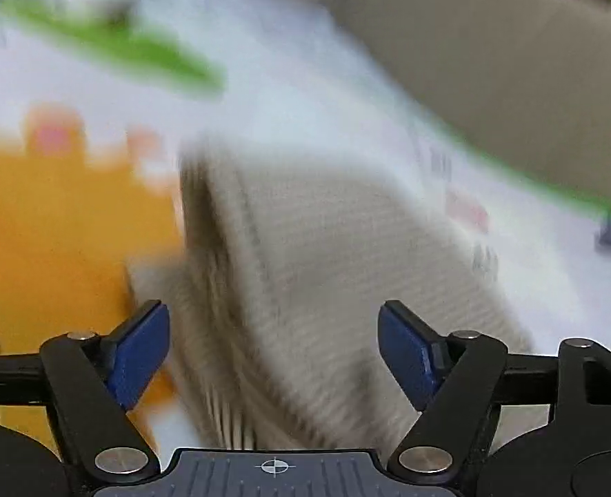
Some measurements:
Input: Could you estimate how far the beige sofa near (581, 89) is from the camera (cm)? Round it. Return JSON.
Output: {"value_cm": 64}
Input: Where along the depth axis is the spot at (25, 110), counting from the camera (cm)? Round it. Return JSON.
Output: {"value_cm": 29}
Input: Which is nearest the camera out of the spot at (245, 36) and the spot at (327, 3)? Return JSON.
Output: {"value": "spot at (245, 36)"}
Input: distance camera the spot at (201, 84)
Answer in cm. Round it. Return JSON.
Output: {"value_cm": 47}
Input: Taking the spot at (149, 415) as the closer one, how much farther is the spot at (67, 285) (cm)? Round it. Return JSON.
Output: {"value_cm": 3}
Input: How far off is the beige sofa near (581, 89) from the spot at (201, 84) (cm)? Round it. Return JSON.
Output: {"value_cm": 52}
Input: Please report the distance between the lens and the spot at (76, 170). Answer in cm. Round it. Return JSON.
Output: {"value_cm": 27}
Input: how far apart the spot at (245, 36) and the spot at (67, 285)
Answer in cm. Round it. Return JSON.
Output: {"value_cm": 57}
